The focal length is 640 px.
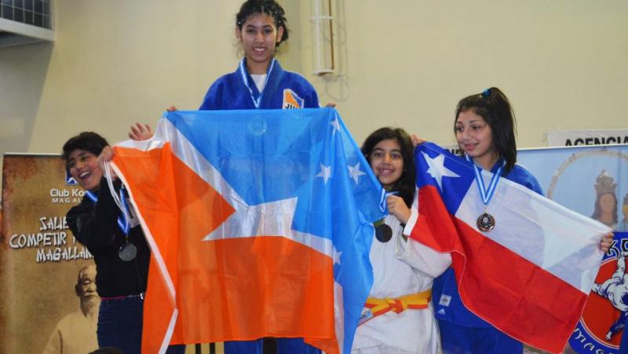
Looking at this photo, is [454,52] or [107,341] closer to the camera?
[107,341]

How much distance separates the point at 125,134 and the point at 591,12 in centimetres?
431

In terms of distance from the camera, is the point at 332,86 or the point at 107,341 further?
the point at 332,86

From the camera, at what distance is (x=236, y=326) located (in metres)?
2.51

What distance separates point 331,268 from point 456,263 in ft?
1.95

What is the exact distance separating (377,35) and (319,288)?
357 centimetres

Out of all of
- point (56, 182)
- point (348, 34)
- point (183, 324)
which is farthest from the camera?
point (348, 34)

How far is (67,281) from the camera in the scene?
4.53 metres

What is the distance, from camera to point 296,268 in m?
2.53

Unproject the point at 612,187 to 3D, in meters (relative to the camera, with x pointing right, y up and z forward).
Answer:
(1.89, -0.07, 4.04)

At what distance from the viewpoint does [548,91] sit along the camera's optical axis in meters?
4.99

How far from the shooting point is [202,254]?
2510 millimetres

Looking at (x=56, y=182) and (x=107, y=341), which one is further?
(x=56, y=182)

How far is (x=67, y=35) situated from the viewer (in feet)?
21.7

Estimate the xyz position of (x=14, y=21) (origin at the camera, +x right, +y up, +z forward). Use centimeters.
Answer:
(-296, 153, 629)

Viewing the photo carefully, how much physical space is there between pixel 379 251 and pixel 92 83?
463 cm

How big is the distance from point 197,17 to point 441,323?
4.05 meters

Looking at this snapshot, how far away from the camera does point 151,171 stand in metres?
2.51

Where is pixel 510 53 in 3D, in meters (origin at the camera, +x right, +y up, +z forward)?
(1.57, 0.98, 5.07)

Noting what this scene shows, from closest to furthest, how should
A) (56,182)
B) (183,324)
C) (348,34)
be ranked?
(183,324) < (56,182) < (348,34)

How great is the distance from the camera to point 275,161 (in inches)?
102

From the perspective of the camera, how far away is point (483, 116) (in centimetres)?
276

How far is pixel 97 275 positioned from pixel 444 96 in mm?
3412
